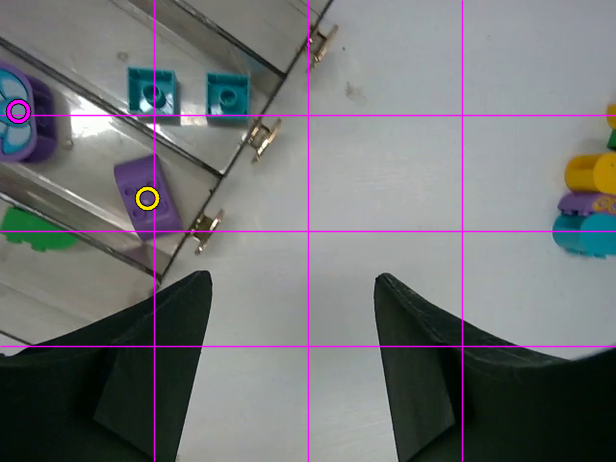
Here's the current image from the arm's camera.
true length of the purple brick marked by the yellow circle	6.0 cm
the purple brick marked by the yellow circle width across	3.4 cm
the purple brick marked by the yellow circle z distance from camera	27.3 cm
